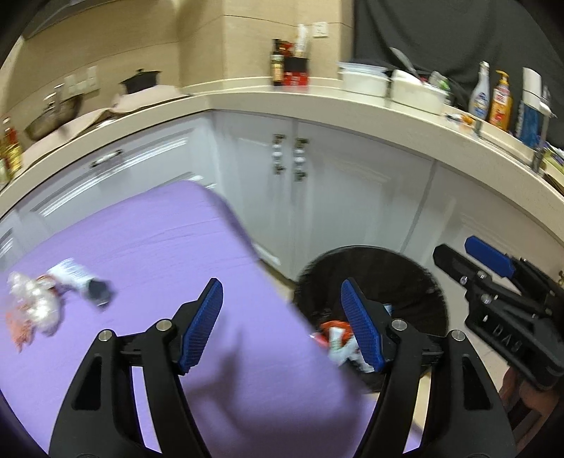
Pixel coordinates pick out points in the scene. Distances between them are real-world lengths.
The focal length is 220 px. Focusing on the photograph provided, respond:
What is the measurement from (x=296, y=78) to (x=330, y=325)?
3.384 ft

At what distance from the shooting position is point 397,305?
15.49 inches

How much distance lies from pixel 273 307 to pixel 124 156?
0.689 m

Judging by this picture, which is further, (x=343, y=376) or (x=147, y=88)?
(x=147, y=88)

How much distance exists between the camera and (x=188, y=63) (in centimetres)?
83.5

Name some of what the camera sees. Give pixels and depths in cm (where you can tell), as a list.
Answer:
- crumpled clear wrapper (34,306)
- purple-covered table (158,246): 22.7 cm
- dark cap (98,292)
- black pot (139,79): 60.0 cm
- bin (416,282): 35.2 cm

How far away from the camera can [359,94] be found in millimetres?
611

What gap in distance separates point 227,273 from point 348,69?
76.6 cm

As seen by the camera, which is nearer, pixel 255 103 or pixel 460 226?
pixel 460 226

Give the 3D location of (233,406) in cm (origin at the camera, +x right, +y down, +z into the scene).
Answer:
(-3.4, 12.1, 10.7)

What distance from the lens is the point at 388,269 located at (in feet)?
1.284

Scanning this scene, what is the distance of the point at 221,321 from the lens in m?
0.161

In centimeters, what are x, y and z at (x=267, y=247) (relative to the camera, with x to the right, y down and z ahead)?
(-6.6, 8.1, 90.0)

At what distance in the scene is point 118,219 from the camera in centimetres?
27.0

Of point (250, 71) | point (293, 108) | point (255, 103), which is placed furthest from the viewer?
point (250, 71)

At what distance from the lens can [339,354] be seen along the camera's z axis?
0.326 meters

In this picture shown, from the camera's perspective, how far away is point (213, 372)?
126mm

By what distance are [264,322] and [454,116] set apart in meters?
0.797
